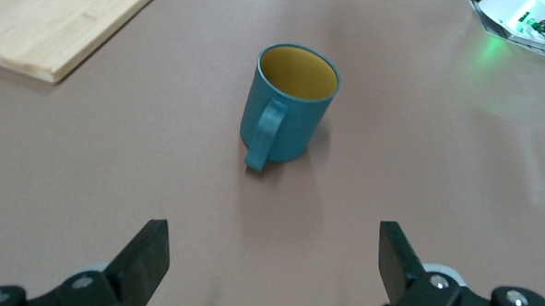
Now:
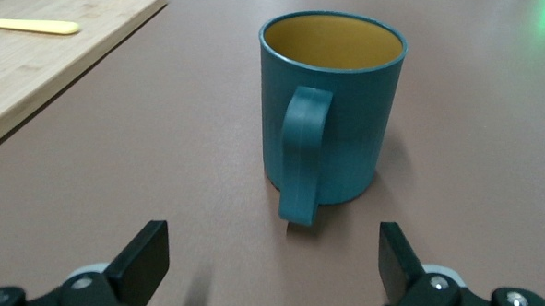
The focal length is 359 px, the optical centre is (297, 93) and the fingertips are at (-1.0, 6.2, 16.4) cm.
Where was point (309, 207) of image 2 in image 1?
[262, 161]
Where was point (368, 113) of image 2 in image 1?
[306, 120]
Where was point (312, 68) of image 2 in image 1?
[281, 93]
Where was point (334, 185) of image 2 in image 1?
[278, 151]
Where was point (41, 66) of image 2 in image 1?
[97, 17]
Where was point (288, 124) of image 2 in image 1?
[261, 120]
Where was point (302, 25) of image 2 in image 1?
[284, 55]
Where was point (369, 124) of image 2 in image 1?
[305, 125]
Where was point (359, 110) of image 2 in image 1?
[301, 118]
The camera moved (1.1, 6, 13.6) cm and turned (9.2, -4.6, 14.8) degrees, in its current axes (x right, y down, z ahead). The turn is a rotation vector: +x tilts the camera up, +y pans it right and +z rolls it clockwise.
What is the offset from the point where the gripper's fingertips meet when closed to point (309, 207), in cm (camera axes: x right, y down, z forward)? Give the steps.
Same point in image 1: (262, 161)
Lens distortion: small
Without the rotation = (262, 161) rotated by (-9.2, 4.6, -14.8) degrees = (317, 226)
Parallax in y = 226 - 207 = 19 px
Pixels from centre = 226 - 93 = 133 px
Depth = (focal length * move down - pixels from centre * move ahead) / parallax = (359 * 6 - 133 * 13.6) / 19 = (2154 - 1808.8) / 19 = 345.2 / 19 = 18.2 cm
Right of the camera = (x - centre x) * depth / focal length = (309 - 297) * 18.2 / 359 = 0.6 cm
Down from the camera = (y - centre y) * depth / focal length = (207 - 93) * 18.2 / 359 = 5.8 cm
Offset = (right, down, depth) - fingertips = (0.6, 5.8, 18.2) - (-1.0, 6.2, 16.4) = (1.6, -0.4, 1.8) cm
Would closing now pinch that exact spot? no
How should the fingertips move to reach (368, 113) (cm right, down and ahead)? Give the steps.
Same point in image 1: (306, 120)
Lens distortion: small
Without the rotation = (306, 120) rotated by (-9.2, 4.6, -14.8) degrees = (350, 172)
Parallax in y = 172 - 113 = 59 px
Pixels from centre = 172 - 93 = 79 px
Depth = (focal length * move down - pixels from centre * move ahead) / parallax = (359 * 6 - 79 * 13.6) / 59 = (2154 - 1074.4) / 59 = 1079.6 / 59 = 18.3 cm
Right of the camera = (x - centre x) * depth / focal length = (368 - 297) * 18.3 / 359 = 3.6 cm
Down from the camera = (y - centre y) * depth / focal length = (113 - 93) * 18.3 / 359 = 1.0 cm
Offset = (right, down, depth) - fingertips = (3.6, 1.0, 18.3) - (-1.0, 6.2, 16.4) = (4.6, -5.2, 1.9) cm
Would closing now pinch that exact spot? no
